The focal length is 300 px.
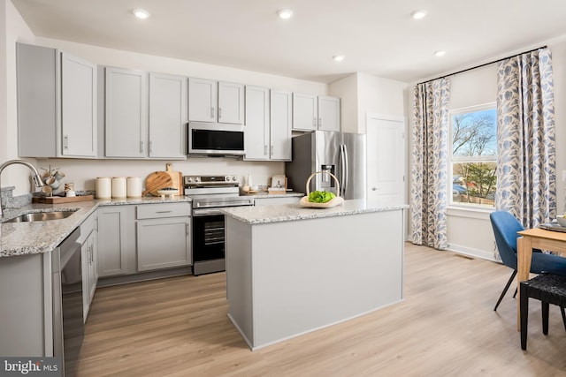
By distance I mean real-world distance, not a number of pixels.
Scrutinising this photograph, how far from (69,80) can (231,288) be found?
2.65m

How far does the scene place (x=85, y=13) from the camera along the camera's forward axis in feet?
9.30

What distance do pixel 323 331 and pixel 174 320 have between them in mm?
1193

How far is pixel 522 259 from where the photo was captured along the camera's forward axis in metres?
2.19

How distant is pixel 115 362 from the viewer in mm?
1890

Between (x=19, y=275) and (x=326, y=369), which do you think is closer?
(x=19, y=275)

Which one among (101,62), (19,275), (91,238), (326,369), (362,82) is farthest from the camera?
(362,82)

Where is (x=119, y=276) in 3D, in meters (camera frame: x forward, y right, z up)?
(3.26, -1.77, -0.96)

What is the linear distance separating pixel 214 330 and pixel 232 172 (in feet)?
8.20

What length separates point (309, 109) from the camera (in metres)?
4.62

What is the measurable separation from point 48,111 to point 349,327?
3394mm

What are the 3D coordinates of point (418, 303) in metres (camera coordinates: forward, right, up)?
(2.72, 1.23, -1.04)

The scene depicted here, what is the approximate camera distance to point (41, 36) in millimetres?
3334

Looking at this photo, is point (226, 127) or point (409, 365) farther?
point (226, 127)

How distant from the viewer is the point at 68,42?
11.4ft

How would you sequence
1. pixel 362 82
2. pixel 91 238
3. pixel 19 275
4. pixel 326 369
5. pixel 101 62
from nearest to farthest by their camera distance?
pixel 19 275
pixel 326 369
pixel 91 238
pixel 101 62
pixel 362 82

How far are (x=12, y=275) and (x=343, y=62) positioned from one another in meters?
4.05

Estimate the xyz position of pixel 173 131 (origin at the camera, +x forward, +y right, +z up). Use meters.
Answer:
(3.76, -1.37, 0.72)

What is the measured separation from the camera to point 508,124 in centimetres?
370

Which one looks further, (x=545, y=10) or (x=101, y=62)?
(x=101, y=62)

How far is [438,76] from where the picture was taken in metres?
4.62

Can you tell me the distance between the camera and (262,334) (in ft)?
6.68

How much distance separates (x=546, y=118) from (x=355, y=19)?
2.45 m
